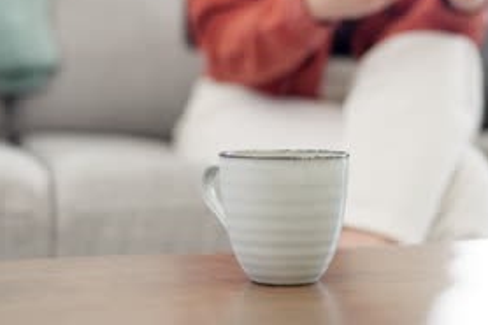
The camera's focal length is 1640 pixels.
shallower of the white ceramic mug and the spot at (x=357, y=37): The white ceramic mug.
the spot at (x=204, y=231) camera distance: 191 centimetres.
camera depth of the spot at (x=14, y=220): 188 centimetres.
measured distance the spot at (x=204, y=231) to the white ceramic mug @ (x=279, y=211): 75 centimetres.
